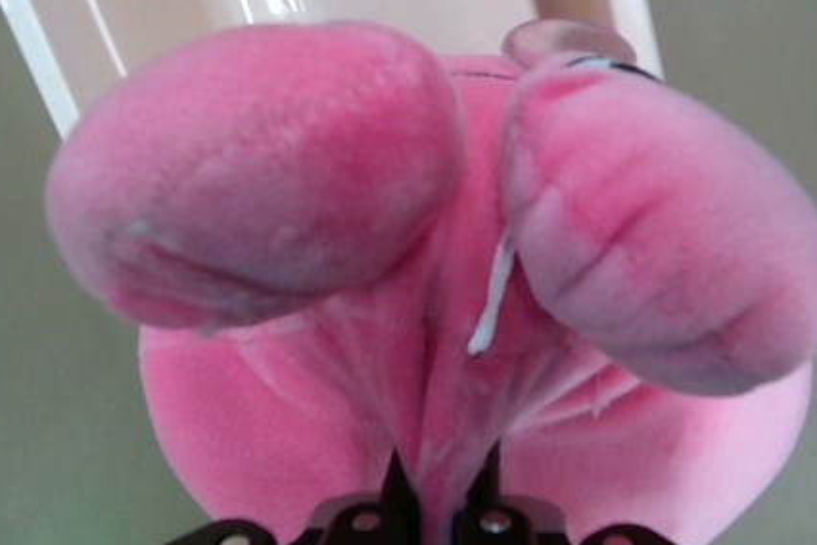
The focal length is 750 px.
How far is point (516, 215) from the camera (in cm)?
15.4
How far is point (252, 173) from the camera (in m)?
0.136
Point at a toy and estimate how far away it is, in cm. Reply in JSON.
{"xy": [376, 244], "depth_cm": 15.4}
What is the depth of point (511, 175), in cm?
15.6
